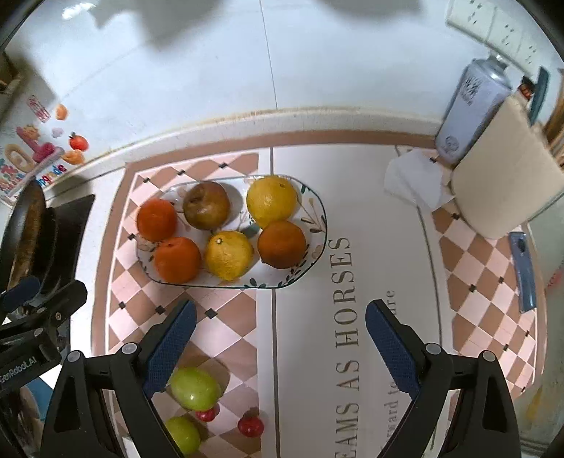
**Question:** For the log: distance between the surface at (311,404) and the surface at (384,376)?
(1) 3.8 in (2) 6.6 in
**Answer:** (1)

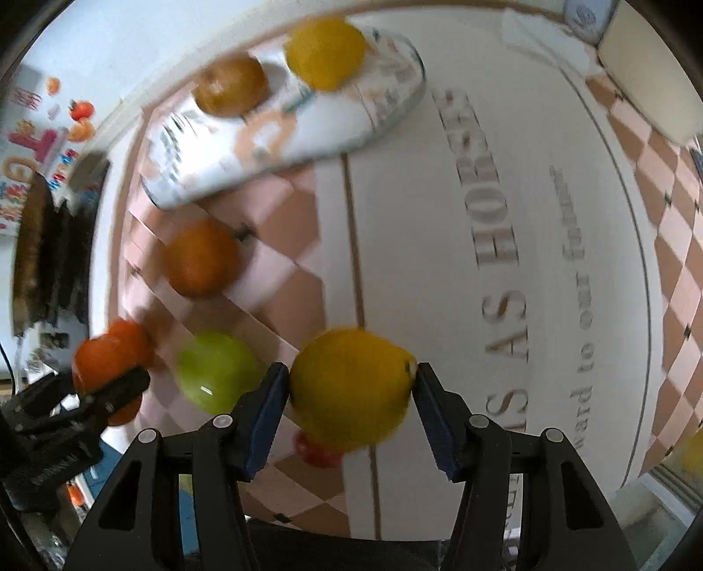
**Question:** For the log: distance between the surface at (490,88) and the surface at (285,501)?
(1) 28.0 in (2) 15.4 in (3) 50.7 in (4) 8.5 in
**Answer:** (2)

